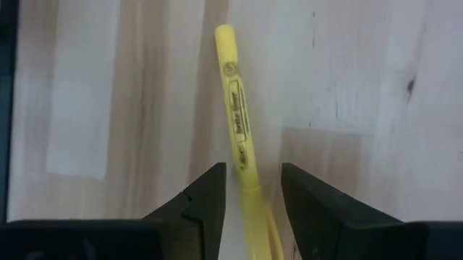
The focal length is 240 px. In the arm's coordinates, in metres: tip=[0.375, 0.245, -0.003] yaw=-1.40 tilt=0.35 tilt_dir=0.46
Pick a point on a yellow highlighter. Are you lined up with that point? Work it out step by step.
Yellow highlighter: at (237, 123)
Where the gripper would land: (254, 170)
Offset right in the picture ≈ -0.007 m
Offset up in the picture ≈ 0.022 m
Picture right, in the arm's axes = (cos(yaw), sin(yaw)) = (cos(-1.40), sin(-1.40)) = (0.170, -0.985)
Picture up, in the arm's axes = (-sin(yaw), cos(yaw)) = (0.985, 0.170)
Move = offset right * picture right + offset up * picture up = -0.007 * (0.170, -0.985) + 0.022 * (0.985, 0.170) = (0.020, 0.011) m
Target = tip + move = (0.375, 0.245) + (0.020, 0.011) = (0.395, 0.256) m
Length of the move = sqrt(0.020^2 + 0.011^2) = 0.023 m
Lined up (within 0.02 m)? 0.023 >= 0.02, so no
